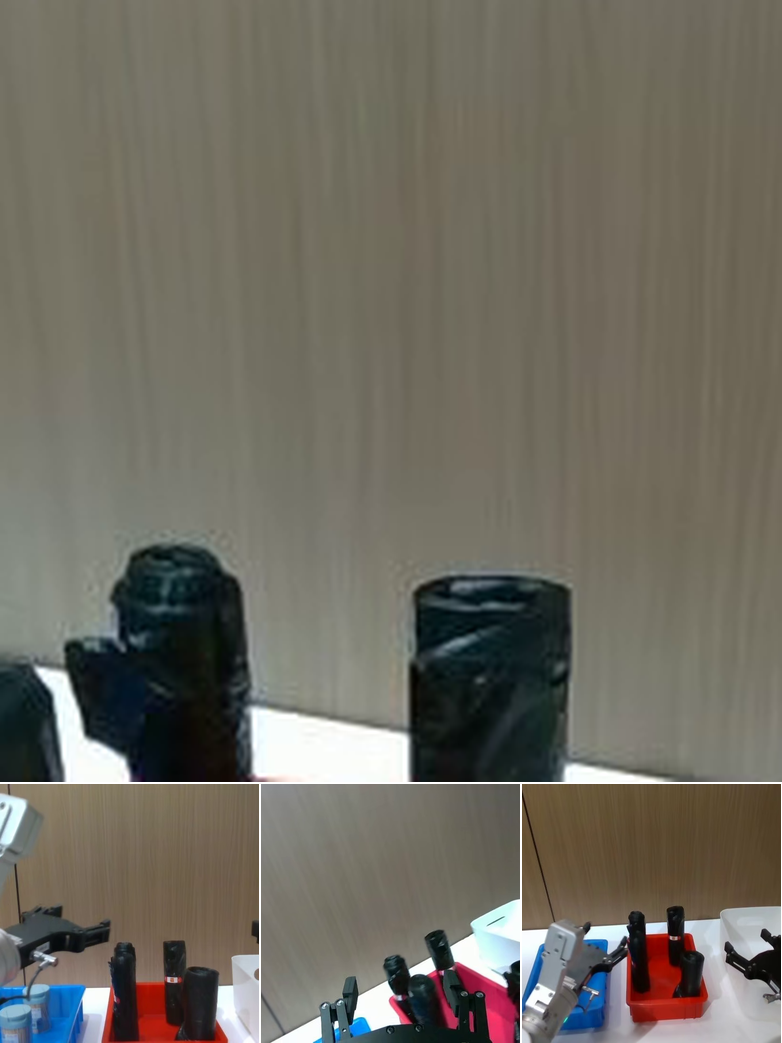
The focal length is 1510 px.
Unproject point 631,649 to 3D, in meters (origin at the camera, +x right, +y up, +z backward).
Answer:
(0.102, -0.110, -0.627)

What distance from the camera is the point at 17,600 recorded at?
0.751m

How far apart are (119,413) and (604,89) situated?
27.1 cm

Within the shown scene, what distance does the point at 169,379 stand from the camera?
26.76 inches

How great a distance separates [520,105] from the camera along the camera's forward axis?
579mm

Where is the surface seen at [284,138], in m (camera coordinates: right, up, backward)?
(-0.042, 0.103, -0.624)

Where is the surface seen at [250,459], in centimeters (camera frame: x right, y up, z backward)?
(-6.0, -3.0, -67.5)

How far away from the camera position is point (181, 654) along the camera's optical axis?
1.490 feet

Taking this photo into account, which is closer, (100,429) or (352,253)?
(352,253)

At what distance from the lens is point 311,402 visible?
65.4cm

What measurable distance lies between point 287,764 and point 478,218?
25.4 centimetres

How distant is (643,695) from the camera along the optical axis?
63.1 centimetres

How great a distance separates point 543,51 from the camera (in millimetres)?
569

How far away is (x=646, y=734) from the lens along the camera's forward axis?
2.086 ft

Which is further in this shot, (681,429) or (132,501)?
(132,501)

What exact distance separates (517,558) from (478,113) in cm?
18.7

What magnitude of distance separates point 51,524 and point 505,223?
27.6 cm

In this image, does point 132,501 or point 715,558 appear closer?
point 715,558

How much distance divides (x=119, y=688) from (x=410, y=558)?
0.219m

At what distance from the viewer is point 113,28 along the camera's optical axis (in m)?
0.641

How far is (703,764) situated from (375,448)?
0.195 meters

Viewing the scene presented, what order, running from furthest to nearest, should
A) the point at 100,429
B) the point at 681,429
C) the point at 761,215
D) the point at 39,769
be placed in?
the point at 100,429 → the point at 681,429 → the point at 761,215 → the point at 39,769

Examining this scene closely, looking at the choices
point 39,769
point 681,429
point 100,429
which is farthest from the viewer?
point 100,429
